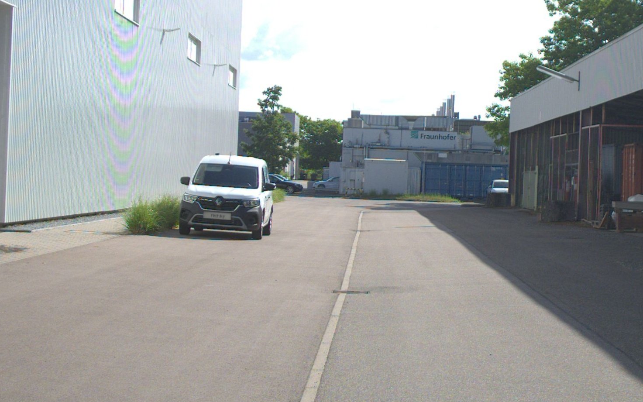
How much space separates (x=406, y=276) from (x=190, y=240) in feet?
25.6

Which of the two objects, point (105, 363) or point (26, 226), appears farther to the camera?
point (26, 226)

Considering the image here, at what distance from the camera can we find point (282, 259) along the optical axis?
2619cm

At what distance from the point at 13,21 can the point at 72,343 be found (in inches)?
709

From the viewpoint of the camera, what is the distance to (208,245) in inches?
1139

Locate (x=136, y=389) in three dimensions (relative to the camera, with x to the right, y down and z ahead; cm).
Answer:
(-126, 127, 1023)

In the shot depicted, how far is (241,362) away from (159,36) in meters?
35.3

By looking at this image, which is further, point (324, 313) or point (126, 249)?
point (126, 249)

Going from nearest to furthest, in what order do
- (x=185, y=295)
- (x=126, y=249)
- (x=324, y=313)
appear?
(x=324, y=313)
(x=185, y=295)
(x=126, y=249)

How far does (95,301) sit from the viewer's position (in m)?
16.3

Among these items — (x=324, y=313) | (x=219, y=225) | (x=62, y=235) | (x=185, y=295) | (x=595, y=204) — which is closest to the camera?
(x=324, y=313)

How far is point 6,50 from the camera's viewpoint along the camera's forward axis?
29.5 meters

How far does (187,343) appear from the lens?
1311cm

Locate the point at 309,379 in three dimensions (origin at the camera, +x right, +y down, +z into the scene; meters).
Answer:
(-0.09, 1.33, 11.17)

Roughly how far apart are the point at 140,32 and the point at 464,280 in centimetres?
2289

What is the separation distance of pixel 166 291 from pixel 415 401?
8557mm

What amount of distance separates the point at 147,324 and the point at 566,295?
678 centimetres

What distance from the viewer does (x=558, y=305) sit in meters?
17.8

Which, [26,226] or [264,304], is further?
[26,226]

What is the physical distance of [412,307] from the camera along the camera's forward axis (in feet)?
58.3

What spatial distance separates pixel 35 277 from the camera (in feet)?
61.7

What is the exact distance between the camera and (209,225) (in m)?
32.4

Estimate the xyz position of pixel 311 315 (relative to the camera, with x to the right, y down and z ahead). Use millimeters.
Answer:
(-109, 1246, 16345)
